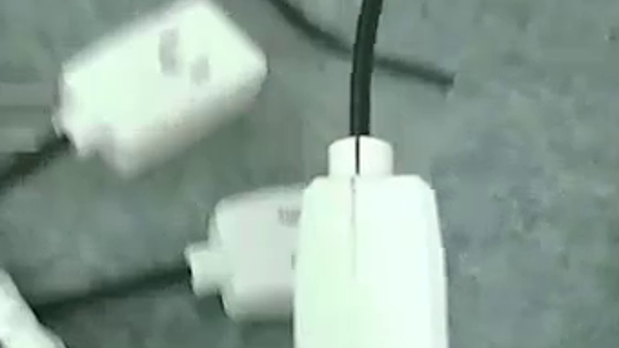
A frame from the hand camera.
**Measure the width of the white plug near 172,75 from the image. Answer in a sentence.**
From the image, the width of the white plug near 172,75 is estimated at 1.4 in.

